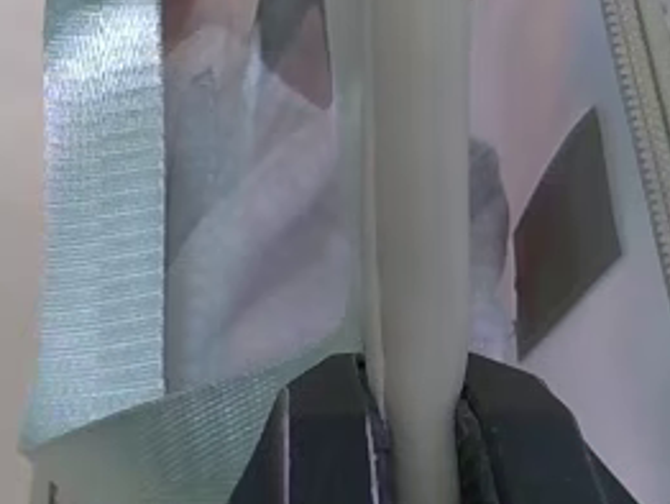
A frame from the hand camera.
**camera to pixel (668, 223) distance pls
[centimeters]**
Around 10.2 centimeters.

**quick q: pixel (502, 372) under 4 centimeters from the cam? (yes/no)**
No.

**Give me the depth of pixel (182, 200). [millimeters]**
Around 164 millimeters.

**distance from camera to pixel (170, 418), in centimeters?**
Around 10.7 centimeters.

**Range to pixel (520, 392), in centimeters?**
Around 8.0 centimeters.

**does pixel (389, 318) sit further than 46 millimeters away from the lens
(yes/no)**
Yes.

